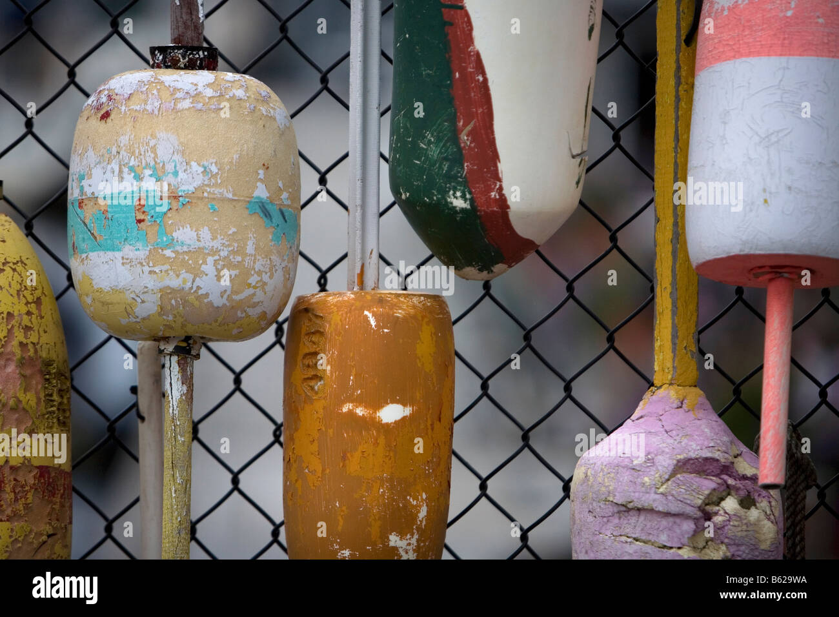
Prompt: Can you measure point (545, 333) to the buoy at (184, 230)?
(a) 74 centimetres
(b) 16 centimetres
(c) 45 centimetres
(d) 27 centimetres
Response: c

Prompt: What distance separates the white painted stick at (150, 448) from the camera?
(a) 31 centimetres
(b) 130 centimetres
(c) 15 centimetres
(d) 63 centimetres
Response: b

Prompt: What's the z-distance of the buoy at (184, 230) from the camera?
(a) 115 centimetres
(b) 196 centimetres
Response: a

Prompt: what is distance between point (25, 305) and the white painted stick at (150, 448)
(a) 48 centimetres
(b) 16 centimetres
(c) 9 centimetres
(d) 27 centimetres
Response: b

